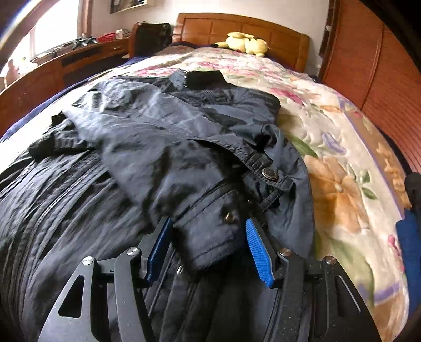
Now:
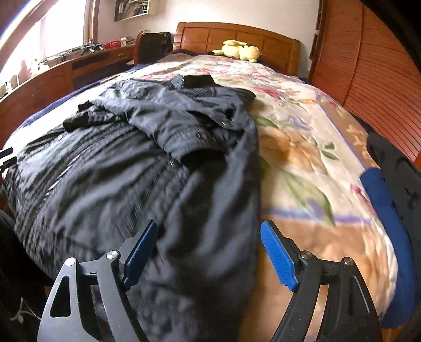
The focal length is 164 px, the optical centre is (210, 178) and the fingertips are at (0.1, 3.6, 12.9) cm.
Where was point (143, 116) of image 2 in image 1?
[121, 155]
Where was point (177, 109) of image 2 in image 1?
[179, 138]
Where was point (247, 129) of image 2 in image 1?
[297, 179]
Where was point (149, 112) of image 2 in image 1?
[131, 148]
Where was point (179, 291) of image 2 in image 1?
out of view
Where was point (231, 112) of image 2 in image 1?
[266, 140]
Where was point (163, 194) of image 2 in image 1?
out of view
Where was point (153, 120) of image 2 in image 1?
[140, 172]
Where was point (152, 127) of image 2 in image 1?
[138, 191]
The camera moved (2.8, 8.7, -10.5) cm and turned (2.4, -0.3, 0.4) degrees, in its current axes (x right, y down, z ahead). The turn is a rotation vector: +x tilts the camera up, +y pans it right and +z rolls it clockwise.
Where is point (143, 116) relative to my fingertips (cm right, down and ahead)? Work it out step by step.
Same point in image 1: (121, 155)
Lens distortion: too large to triangulate
Depth by eye: about 24.8 cm
Right of the camera: about -11.6 cm
Down from the camera: about -10.7 cm
From the fingertips = (right, down, depth) - fingertips = (-11.6, -10.7, 24.8) - (0.1, 3.6, 12.9) = (-11.7, -14.3, 11.9) cm
Would closing now pinch that exact spot? no
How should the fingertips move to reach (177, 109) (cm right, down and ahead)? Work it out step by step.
Same point in image 1: (179, 138)
Lens distortion: too large to triangulate
Depth by eye: about 26.4 cm
Right of the camera: about -5.8 cm
Down from the camera: about -12.0 cm
From the fingertips = (right, down, depth) - fingertips = (-5.8, -12.0, 26.4) - (0.1, 3.6, 12.9) = (-5.9, -15.6, 13.5) cm
Would closing now pinch that exact spot? no
